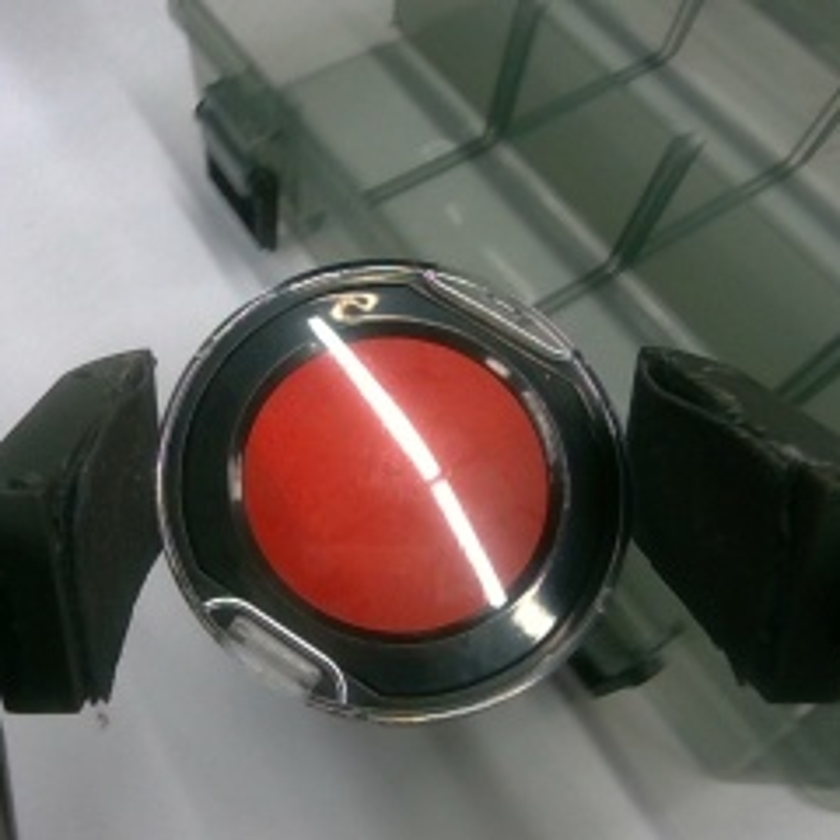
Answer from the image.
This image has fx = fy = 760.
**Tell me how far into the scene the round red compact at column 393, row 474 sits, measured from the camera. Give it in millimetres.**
90 millimetres

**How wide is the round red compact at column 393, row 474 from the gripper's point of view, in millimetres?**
55 millimetres

